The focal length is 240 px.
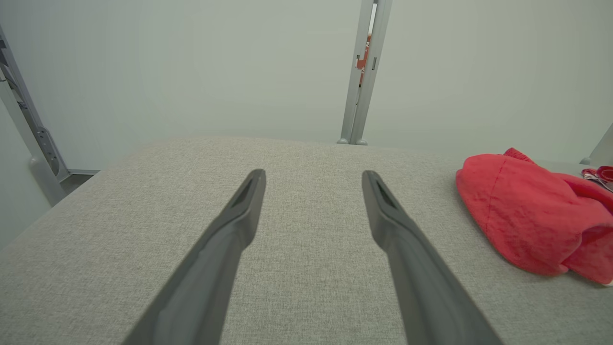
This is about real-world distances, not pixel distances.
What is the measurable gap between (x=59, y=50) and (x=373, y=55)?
2.911 ft

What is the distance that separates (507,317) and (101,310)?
332 millimetres

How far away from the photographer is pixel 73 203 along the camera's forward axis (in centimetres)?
27.9

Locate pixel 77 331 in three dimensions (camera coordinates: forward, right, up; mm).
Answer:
(160, -170, -124)

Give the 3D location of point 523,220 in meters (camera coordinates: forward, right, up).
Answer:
(0.221, 0.213, -0.055)

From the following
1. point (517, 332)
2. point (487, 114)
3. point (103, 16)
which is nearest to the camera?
point (517, 332)

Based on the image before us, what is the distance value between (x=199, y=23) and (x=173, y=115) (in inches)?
11.22

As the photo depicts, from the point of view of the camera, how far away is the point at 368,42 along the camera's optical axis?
648mm

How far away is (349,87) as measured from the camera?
27.90 inches

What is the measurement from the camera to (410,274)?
0.206ft

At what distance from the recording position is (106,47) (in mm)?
621

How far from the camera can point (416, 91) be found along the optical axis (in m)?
0.72

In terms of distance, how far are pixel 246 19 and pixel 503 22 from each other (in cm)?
70.2

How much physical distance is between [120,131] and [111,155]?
0.11 metres

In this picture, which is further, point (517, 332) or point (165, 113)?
point (165, 113)

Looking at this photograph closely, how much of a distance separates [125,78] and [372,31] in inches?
28.31

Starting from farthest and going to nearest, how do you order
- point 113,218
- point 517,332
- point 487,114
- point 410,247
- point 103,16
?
point 487,114 > point 103,16 > point 113,218 > point 517,332 > point 410,247

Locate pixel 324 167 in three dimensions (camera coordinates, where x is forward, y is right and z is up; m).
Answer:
(0.364, 0.028, -0.004)

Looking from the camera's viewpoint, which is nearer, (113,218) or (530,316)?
(530,316)

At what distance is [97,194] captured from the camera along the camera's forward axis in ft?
0.96

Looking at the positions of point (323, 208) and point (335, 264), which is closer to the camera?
point (335, 264)

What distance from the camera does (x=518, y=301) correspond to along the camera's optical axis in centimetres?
20.0

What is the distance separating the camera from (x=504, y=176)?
0.855 ft
